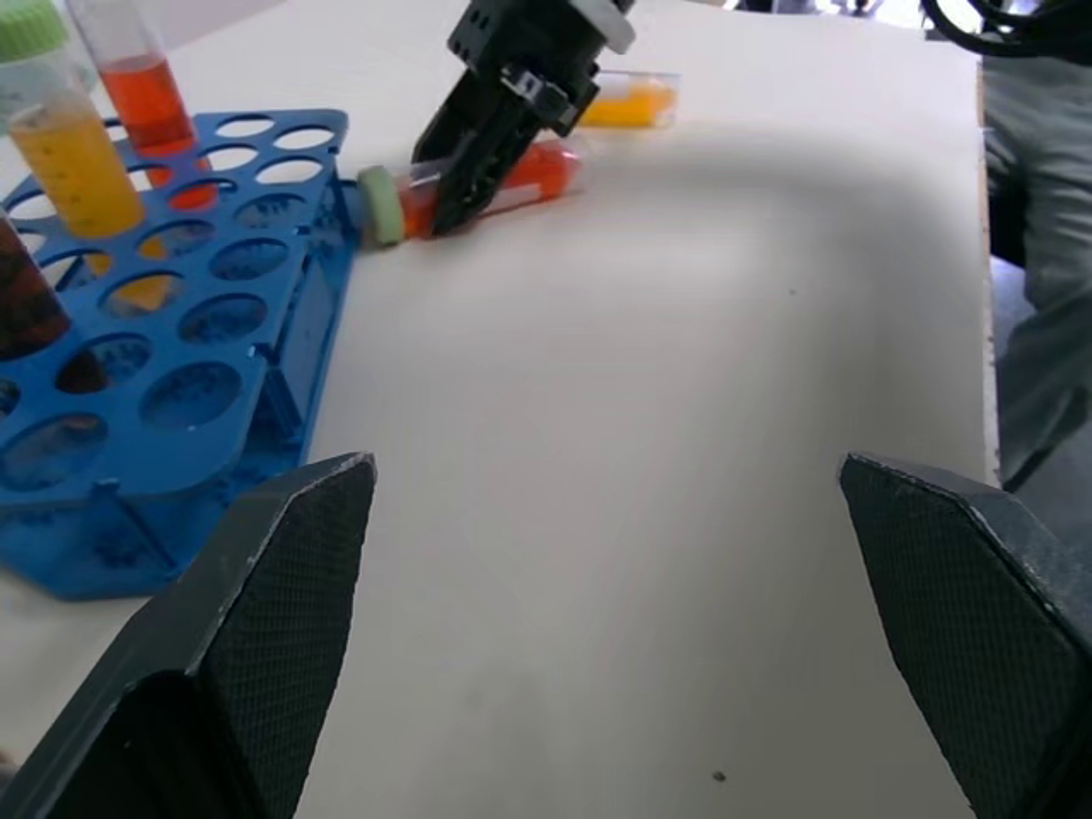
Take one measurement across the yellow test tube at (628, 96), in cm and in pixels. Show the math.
True span ≈ 3.3 cm
Opposite edges: (627, 128), (629, 71)
Span in the image = √((629 - 627)² + (128 - 71)²) = 57 px
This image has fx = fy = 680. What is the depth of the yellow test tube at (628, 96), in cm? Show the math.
Distance = focal length · true span / span in the image = 680 · 3.3 / 57 = 39.4 cm
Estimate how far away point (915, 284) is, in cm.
29.2
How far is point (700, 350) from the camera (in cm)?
26.4
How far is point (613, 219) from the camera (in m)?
0.34
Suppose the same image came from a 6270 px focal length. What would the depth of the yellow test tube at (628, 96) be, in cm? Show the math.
Distance = focal length · true span / span in the image = 6270 · 3.3 / 57 = 363.0 cm
